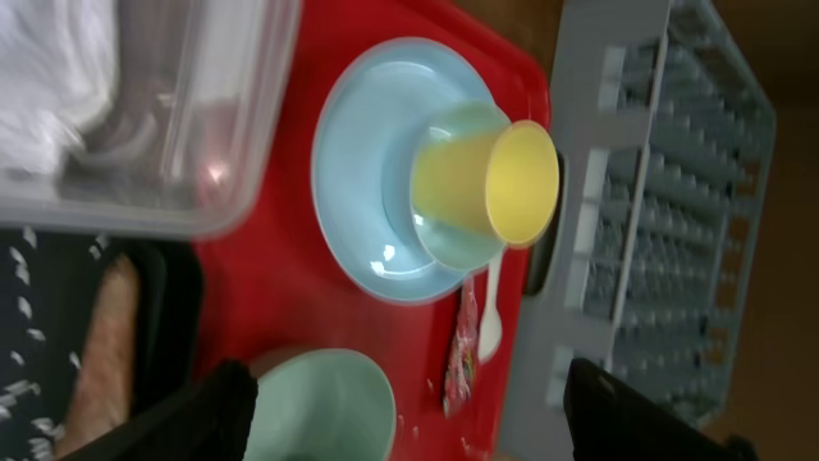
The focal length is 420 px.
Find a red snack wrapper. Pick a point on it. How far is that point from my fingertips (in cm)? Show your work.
Where the fingertips would meet: at (405, 378), depth ≈ 9.5 cm
Red snack wrapper: at (462, 364), depth ≈ 37.4 cm
Ahead = object depth - fingertip depth = 37.4 - 9.5 = 27.9 cm
Right of the fingertips ≈ 4.8 cm
Down from the fingertips ≈ 8.6 cm
Distance = √(ahead² + right² + down²) = √(27.9² + 4.8² + 8.6²) = 29.6 cm
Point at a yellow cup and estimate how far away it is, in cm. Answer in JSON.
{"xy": [484, 174], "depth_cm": 23.2}
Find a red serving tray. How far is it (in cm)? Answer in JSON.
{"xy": [283, 299], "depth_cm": 26.2}
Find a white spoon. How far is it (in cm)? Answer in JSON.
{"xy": [490, 333], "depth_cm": 39.2}
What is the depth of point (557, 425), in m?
0.383
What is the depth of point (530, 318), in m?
0.414
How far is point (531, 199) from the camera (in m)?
0.267
